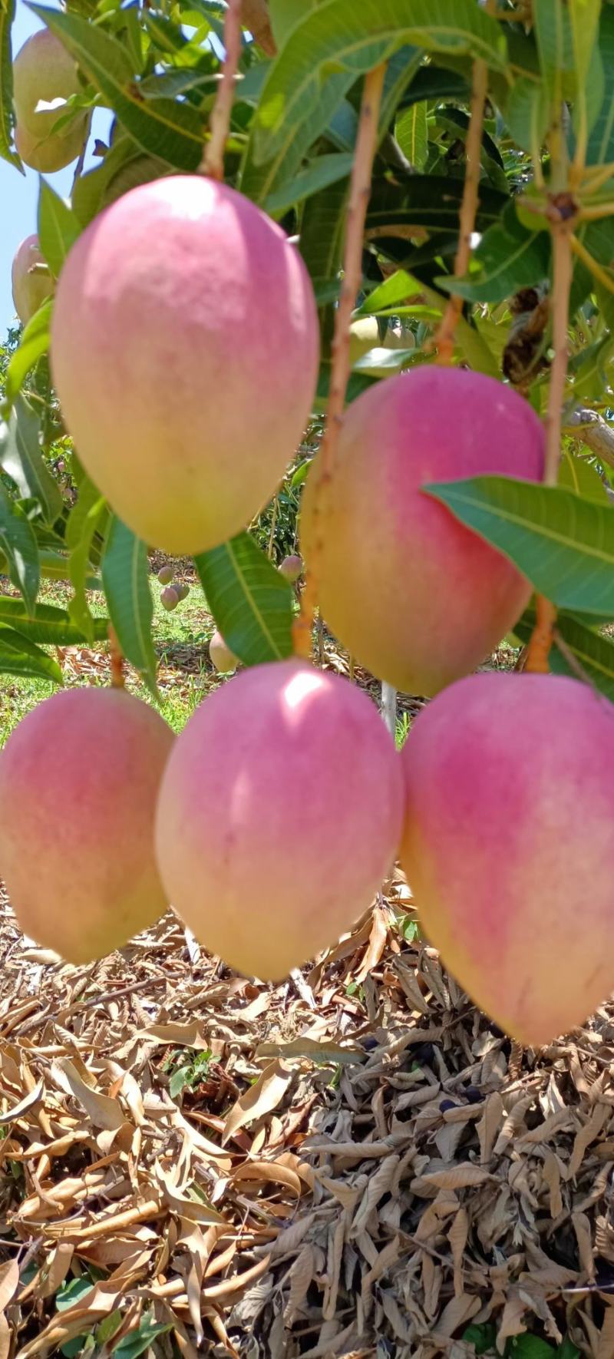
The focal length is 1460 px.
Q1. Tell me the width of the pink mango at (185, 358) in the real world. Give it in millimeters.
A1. About 81 mm.

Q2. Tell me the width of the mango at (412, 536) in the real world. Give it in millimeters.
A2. About 83 mm.

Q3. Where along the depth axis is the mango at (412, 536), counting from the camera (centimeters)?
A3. 50.1 cm or so.

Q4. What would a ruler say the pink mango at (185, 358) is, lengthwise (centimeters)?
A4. 11.6 cm, roughly.

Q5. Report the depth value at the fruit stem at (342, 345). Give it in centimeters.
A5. Roughly 47.3 cm from the viewpoint.

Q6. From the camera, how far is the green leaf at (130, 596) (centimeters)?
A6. About 61.2 cm.

